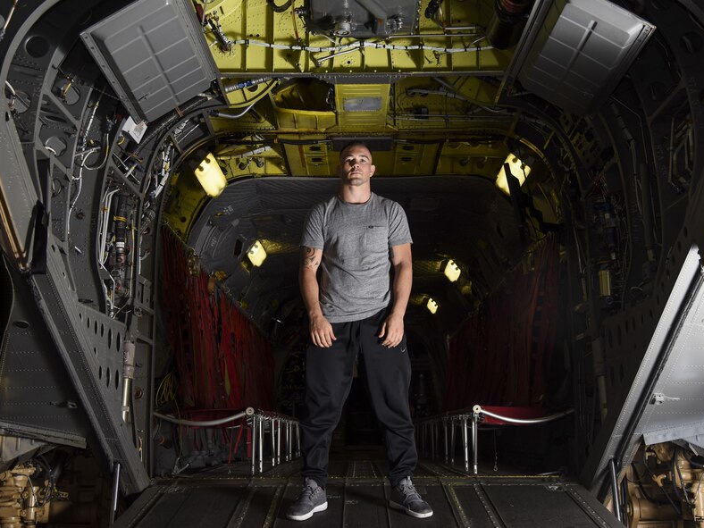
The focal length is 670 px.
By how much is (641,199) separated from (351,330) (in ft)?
7.54

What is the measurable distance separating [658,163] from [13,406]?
4477mm

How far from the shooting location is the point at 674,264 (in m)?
3.92

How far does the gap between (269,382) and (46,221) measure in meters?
11.2

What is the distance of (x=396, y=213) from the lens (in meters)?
4.17

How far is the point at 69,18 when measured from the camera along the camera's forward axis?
4.10m

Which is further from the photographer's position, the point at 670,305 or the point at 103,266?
the point at 103,266

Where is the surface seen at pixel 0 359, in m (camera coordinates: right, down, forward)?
(-2.22, 0.60, 4.24)

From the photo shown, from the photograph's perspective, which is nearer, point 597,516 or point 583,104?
point 597,516

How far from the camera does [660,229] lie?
4485mm

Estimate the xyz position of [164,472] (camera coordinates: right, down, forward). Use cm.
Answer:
(-187, 208, 673)

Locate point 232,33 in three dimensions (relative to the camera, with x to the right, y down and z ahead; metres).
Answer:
(-0.98, -1.89, 5.49)

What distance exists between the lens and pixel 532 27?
184 inches

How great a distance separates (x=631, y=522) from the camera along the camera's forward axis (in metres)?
4.95

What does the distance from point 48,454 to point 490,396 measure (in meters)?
6.27

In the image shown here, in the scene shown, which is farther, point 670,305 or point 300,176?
point 300,176

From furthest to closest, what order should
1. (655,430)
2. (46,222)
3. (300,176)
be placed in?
1. (300,176)
2. (655,430)
3. (46,222)

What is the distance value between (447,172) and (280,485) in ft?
14.7

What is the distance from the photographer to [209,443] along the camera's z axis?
28.7 ft

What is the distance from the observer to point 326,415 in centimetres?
392

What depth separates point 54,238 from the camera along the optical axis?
4.06m

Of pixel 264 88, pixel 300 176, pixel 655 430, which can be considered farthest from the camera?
pixel 300 176

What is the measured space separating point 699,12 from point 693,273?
4.66 feet
